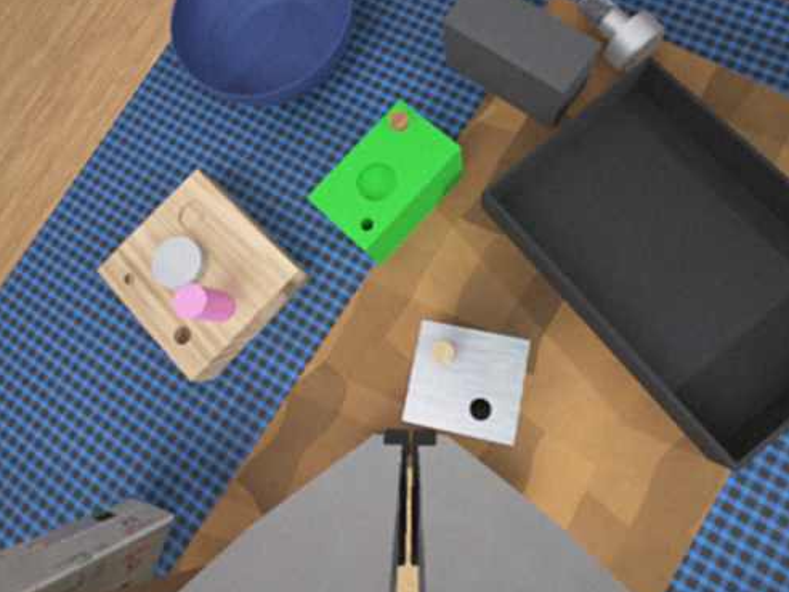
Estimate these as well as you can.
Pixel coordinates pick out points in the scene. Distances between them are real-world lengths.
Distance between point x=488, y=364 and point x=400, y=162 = 14.4 cm
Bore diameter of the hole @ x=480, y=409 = 1.3 cm
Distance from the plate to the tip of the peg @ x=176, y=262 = 1.1 cm
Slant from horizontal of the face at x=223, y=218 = 0°
